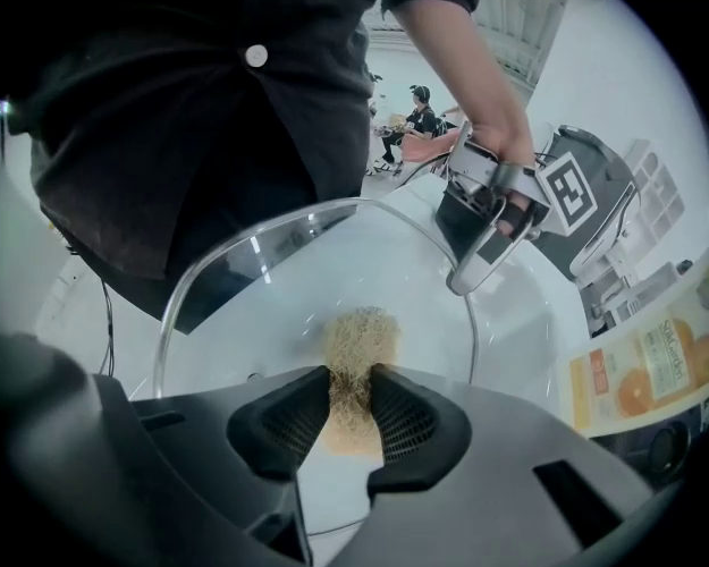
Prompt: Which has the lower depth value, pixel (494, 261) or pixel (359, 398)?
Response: Pixel (359, 398), I think.

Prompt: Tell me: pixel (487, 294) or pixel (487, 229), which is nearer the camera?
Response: That would be pixel (487, 229).

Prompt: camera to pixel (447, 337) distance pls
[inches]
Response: 9.7 inches from the camera.

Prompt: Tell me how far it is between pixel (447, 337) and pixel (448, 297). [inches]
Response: Estimated: 2.7 inches.

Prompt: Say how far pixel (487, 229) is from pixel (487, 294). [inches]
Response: Looks like 7.1 inches.

